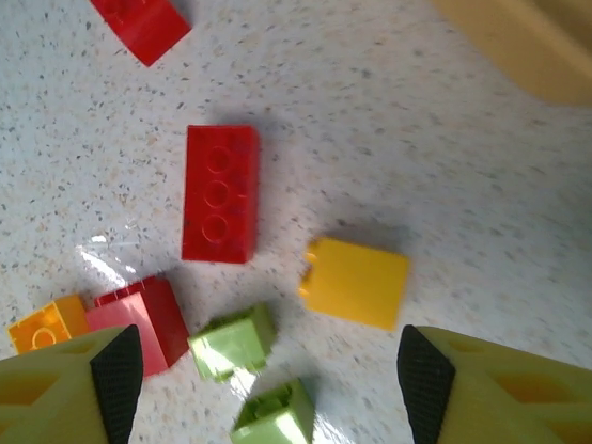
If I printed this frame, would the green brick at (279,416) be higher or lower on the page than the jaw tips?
Lower.
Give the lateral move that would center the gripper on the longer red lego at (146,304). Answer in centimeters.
5.5cm to the left.
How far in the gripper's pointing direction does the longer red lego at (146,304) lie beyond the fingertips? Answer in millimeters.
79mm.
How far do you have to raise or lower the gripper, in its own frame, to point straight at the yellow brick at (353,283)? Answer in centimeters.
3.9cm down.
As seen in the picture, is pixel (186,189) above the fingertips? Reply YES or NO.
YES.
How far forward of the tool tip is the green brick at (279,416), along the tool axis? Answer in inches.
1.9in.
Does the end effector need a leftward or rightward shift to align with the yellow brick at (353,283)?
Right.
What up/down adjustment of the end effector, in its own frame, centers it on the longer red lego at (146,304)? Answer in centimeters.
5.8cm down.
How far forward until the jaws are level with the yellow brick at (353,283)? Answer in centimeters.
7.1cm.
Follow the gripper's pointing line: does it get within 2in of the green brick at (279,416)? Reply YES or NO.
NO.
